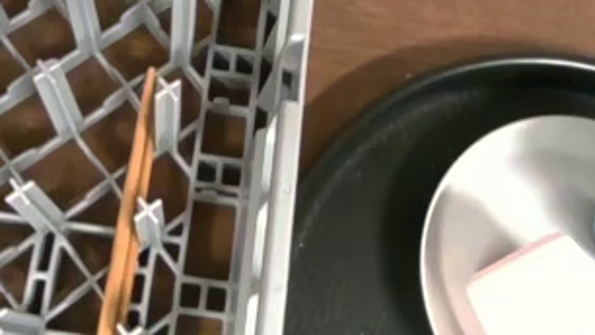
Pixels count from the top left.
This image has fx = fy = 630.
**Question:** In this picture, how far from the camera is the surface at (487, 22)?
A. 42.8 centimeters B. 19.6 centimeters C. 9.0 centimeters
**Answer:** A

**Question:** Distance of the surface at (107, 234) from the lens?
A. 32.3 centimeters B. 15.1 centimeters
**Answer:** A

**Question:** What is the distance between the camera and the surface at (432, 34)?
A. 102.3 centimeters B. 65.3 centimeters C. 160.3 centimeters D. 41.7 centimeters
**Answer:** D

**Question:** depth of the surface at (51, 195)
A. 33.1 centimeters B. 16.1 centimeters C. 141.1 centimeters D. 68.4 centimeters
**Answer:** A

